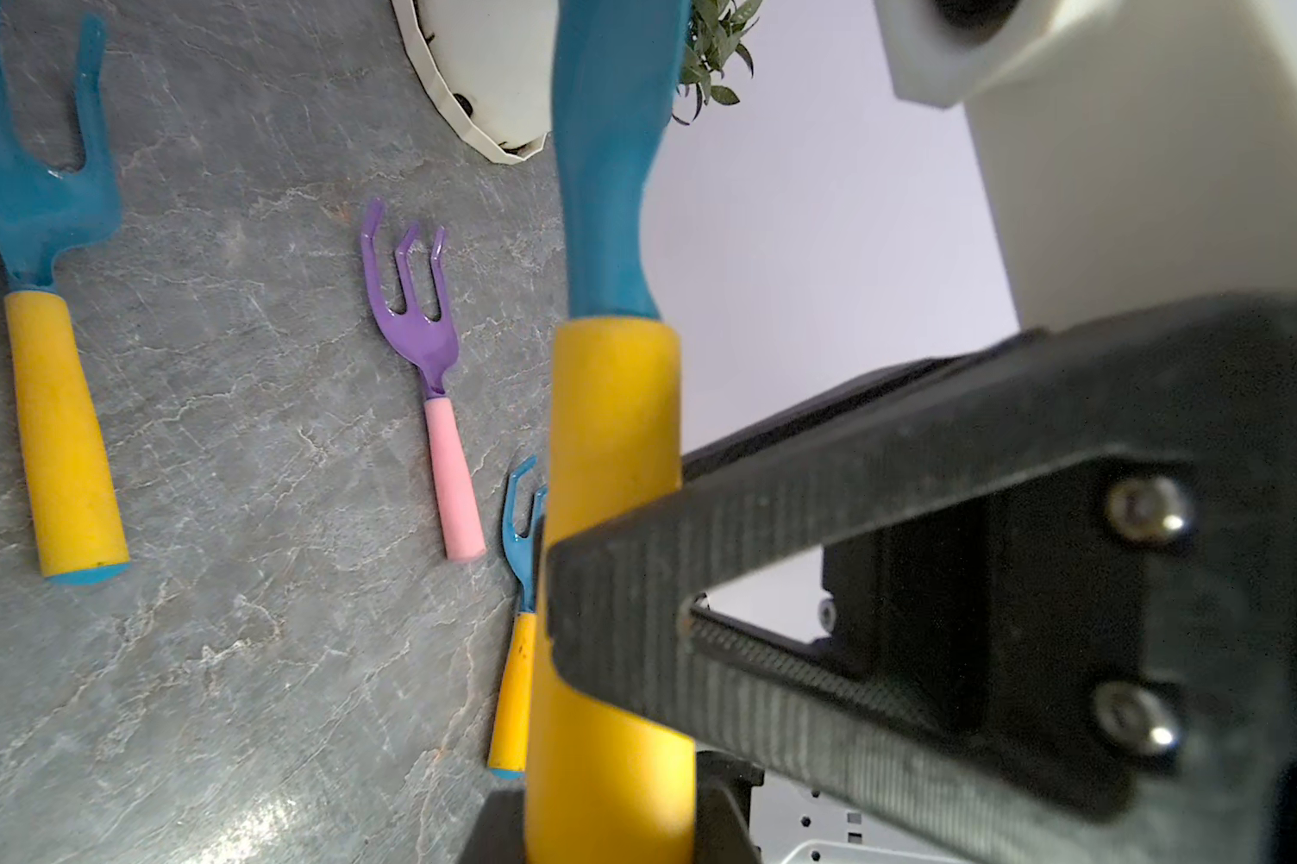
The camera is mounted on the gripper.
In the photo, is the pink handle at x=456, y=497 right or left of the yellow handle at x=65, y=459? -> Right.
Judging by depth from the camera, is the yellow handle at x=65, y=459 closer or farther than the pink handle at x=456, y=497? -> Closer.
